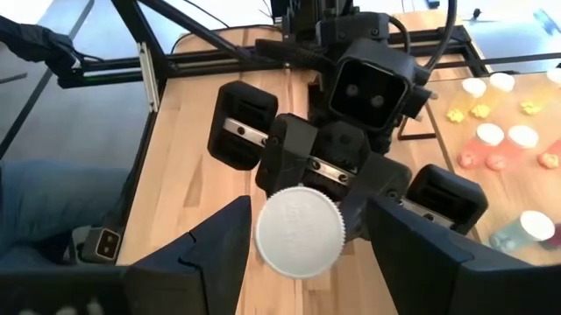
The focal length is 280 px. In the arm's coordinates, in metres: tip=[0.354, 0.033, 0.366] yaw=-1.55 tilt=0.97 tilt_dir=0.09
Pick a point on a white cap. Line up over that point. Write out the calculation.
White cap: pixel (299, 227)
Spot straight below the gripper: (313, 205)
Offset right in the image ≈ -0.005 m
Offset up in the image ≈ -0.013 m
Image right, in the arm's axes = (cos(yaw), sin(yaw)) = (cos(-1.55), sin(-1.55)) = (0.021, -1.000)
Image up, in the arm's axes = (-sin(yaw), cos(yaw)) = (1.000, 0.021)
Move = offset right × image right + offset up × image up = -0.005 × (0.021, -1.000) + (-0.013) × (1.000, 0.021) = (-0.013, 0.005) m
Target = tip + move = (0.354, 0.033) + (-0.013, 0.005) = (0.341, 0.038) m
Distance to move = √((-0.013)² + 0.005²) = 0.014 m
Lined up already (within 0.02 m)? 0.014 < 0.02, so yes
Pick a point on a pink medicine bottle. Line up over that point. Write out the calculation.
Pink medicine bottle: pixel (487, 138)
Spot straight below the gripper: (313, 205)
Offset right in the image ≈ 0.194 m
Offset up in the image ≈ 0.146 m
Image right, in the arm's axes = (cos(yaw), sin(yaw)) = (cos(-1.55), sin(-1.55)) = (0.021, -1.000)
Image up, in the arm's axes = (-sin(yaw), cos(yaw)) = (1.000, 0.021)
Move = offset right × image right + offset up × image up = 0.194 × (0.021, -1.000) + 0.146 × (1.000, 0.021) = (0.150, -0.191) m
Target = tip + move = (0.354, 0.033) + (0.150, -0.191) = (0.504, -0.158) m
Distance to move = √(0.150² + (-0.191)²) = 0.243 m
Lined up already (within 0.02 m)? 0.243 ≥ 0.02, so no
